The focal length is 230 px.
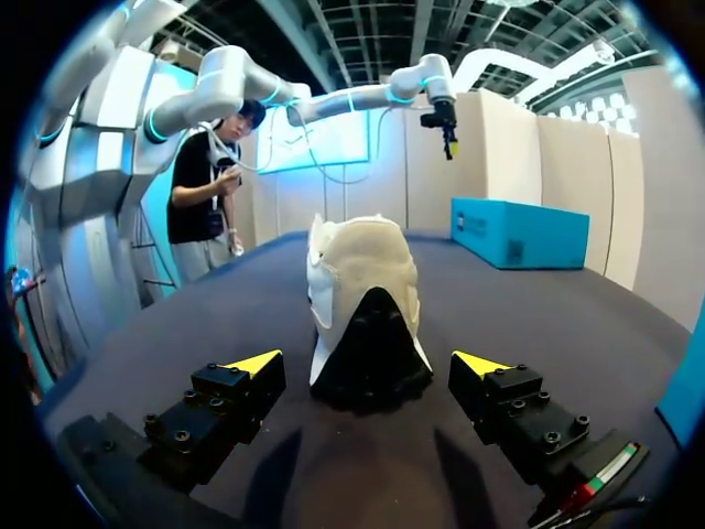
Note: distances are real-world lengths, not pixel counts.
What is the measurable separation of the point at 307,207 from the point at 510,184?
68.96 inches

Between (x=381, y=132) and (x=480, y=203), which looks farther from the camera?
(x=381, y=132)

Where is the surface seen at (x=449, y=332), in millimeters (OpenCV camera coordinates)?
(88, 65, 230)

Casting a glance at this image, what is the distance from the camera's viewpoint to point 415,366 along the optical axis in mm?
145

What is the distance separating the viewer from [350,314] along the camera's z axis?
5.00 inches

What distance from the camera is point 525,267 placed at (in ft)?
1.385

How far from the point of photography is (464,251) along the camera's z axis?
1.895 feet

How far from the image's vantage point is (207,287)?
1.179 ft

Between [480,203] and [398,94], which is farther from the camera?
[398,94]

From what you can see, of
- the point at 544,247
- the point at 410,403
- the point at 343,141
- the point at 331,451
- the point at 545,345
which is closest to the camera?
the point at 331,451

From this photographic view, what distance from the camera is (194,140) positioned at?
75.7 centimetres

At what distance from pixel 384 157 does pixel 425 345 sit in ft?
6.446

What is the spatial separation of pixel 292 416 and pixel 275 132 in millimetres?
2178

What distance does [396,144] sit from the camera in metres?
1.815

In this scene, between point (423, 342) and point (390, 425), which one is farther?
point (423, 342)

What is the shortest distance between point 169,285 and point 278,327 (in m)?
1.814

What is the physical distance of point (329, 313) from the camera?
134 millimetres

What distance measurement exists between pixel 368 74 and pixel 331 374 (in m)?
7.616

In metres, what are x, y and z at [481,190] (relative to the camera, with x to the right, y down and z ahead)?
(0.883, -0.628, 1.561)

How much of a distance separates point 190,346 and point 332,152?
1798 millimetres

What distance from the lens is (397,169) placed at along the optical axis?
1.883 m

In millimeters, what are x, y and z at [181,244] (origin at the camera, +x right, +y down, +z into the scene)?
(-959, -140, 904)

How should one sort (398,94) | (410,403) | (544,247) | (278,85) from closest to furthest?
(410,403) → (544,247) → (278,85) → (398,94)
